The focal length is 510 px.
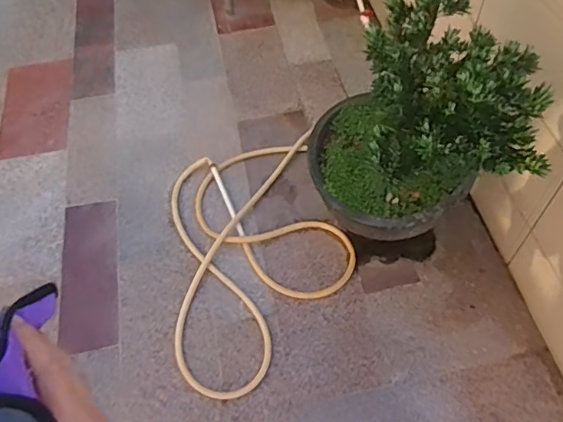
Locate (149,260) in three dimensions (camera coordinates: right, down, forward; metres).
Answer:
(-0.458, 0.171, 1.770)

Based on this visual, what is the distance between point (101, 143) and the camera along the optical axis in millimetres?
2107

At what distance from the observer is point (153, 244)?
5.932ft

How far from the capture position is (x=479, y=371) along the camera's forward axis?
5.047 feet

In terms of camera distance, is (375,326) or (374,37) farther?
(375,326)

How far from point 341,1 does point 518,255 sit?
163.4 cm

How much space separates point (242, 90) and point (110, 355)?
126.7 centimetres

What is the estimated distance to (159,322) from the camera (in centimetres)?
164.5

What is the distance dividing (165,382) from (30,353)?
129.6 cm

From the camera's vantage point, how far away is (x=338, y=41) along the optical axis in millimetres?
2404

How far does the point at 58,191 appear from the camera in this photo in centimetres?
194.1

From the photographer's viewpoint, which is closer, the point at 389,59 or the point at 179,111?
the point at 389,59

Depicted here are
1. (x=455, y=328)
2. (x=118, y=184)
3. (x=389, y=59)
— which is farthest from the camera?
(x=118, y=184)

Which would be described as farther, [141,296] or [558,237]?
[141,296]

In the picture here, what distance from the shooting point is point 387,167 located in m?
1.093

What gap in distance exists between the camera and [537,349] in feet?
5.208

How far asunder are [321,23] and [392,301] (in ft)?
4.904

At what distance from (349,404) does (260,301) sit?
0.423 m

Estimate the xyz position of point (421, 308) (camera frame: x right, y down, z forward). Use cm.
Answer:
(45.2, 31.6, 165.1)

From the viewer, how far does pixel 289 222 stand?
184.7 cm

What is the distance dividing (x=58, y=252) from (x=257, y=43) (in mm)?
1345

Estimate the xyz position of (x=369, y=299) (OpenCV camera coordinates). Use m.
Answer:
(0.288, 0.290, 1.673)

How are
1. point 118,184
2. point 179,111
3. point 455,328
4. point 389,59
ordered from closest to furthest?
point 389,59
point 455,328
point 118,184
point 179,111
